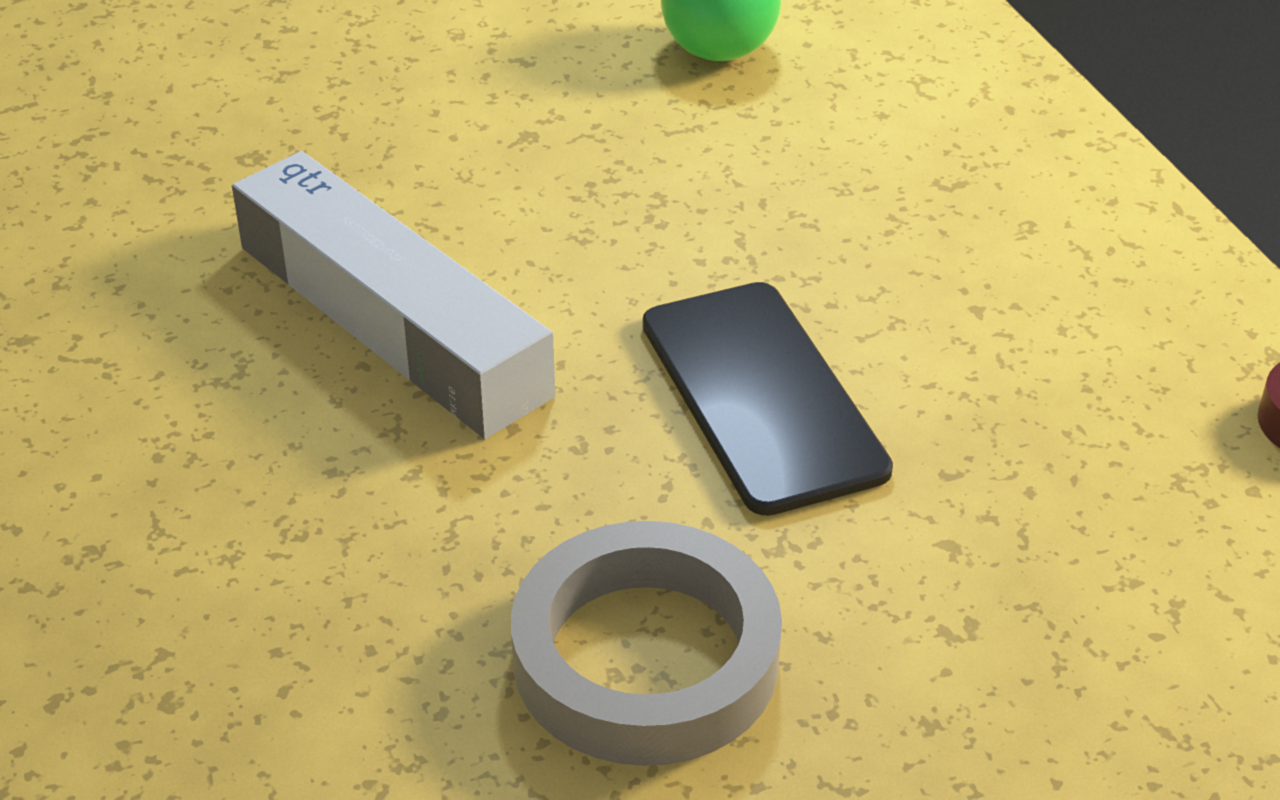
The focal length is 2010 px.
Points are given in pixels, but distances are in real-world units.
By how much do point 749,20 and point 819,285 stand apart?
18.4 centimetres

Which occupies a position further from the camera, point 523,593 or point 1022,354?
point 1022,354

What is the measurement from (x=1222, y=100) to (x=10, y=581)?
220.0 centimetres

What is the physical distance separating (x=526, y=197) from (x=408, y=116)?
0.322 feet

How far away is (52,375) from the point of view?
923mm

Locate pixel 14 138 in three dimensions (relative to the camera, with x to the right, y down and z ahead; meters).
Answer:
(-0.331, -0.138, 1.062)

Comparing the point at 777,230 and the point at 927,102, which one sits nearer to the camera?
the point at 777,230

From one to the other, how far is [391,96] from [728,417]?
0.32 m

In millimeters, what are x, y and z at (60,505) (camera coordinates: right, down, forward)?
(-249, 45, 861)

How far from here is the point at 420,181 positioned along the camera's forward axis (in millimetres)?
1034

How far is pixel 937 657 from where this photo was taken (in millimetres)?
799

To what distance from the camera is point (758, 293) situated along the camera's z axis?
95.4 cm

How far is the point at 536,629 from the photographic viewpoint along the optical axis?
77.8 cm

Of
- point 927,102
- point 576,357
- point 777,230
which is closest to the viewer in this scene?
point 576,357

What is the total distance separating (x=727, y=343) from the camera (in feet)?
3.04

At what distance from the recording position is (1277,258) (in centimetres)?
245.1

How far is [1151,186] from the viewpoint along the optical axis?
1.03 metres

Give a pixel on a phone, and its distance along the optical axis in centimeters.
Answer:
(766, 399), 89.9 centimeters
